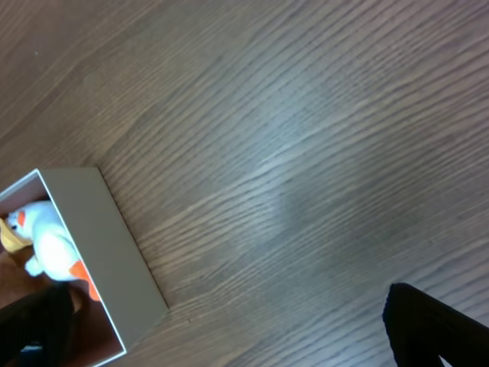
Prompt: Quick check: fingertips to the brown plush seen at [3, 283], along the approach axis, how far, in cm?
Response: 20.9 centimeters

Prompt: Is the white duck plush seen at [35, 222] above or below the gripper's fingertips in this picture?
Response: above

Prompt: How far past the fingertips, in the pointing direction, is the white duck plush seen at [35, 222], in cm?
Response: 23.6 centimeters

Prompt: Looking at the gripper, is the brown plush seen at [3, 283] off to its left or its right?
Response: left

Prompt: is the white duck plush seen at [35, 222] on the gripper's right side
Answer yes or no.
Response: no

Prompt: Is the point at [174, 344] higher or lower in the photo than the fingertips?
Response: lower

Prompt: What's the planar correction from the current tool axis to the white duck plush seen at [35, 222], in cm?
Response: left: 20.8 centimeters / down: 11.9 centimeters

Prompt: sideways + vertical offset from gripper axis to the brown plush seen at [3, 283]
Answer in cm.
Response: left: 24.4 centimeters / down: 18.1 centimeters

